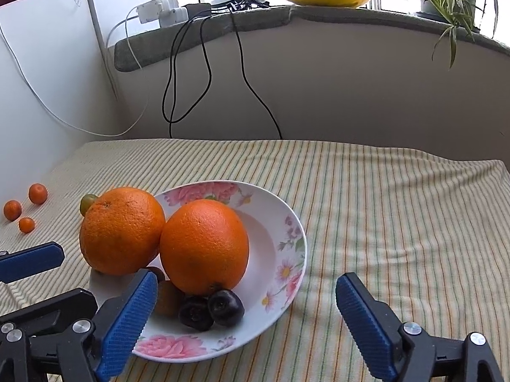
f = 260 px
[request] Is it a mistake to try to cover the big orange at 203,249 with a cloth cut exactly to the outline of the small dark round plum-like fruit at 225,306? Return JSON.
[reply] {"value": "yes"}
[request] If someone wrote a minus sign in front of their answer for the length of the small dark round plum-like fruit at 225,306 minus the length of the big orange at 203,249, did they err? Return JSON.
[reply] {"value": "no"}
